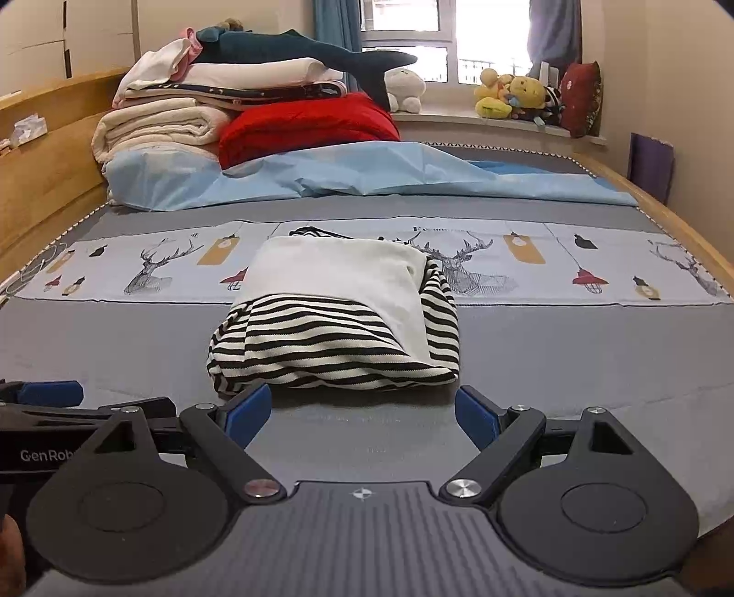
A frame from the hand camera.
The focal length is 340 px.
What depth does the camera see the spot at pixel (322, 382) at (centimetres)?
34.9 cm
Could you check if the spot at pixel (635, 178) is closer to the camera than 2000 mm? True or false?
True
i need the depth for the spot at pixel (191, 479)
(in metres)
0.052 m
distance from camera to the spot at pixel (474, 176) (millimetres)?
900 mm
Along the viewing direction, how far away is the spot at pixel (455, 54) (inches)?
69.8 in
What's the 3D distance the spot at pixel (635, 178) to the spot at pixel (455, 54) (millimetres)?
1484 mm
